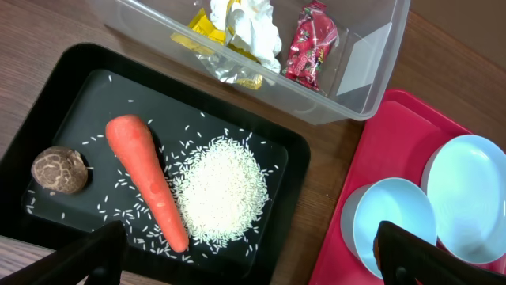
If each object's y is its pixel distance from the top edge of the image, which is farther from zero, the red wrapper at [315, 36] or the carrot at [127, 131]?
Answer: The carrot
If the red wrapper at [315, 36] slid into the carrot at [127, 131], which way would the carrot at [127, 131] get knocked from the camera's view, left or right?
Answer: Left
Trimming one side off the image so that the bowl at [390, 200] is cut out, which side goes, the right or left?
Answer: Right
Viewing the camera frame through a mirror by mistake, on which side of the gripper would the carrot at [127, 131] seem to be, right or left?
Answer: Right
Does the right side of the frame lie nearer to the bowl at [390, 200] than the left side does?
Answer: Yes
